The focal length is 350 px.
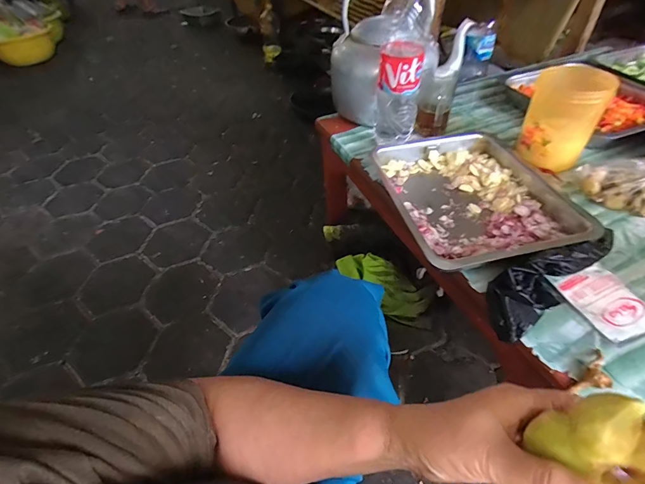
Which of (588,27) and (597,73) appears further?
(588,27)

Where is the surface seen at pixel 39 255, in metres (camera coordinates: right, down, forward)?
(-0.878, 0.042, 1.094)

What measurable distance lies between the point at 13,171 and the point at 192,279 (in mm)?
1060

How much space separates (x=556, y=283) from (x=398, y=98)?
1.415ft

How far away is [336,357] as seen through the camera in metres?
0.371

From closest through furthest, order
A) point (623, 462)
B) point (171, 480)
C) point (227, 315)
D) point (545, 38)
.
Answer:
point (623, 462), point (171, 480), point (227, 315), point (545, 38)

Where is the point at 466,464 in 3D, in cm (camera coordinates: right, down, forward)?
(9.1, 14.1, 22.3)

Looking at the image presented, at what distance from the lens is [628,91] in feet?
2.722

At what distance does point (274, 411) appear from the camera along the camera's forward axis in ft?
0.990

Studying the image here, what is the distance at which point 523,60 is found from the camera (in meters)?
1.351

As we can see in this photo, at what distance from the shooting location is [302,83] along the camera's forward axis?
1.619 meters

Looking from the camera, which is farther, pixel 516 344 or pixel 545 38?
pixel 545 38

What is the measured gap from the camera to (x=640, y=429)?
0.182 metres

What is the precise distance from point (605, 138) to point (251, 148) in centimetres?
116.5

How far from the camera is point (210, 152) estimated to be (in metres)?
1.450

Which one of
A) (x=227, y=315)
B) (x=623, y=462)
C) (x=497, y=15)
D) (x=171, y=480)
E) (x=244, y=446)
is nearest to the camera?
(x=623, y=462)

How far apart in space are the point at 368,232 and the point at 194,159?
869 mm

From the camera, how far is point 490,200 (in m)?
0.626

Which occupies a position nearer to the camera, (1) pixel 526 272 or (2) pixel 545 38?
(1) pixel 526 272

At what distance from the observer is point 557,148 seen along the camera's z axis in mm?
640

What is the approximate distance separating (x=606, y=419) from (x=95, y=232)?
4.417 feet

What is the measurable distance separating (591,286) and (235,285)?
0.796 meters

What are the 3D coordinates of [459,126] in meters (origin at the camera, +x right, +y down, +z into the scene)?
(0.321, -0.271, 0.824)
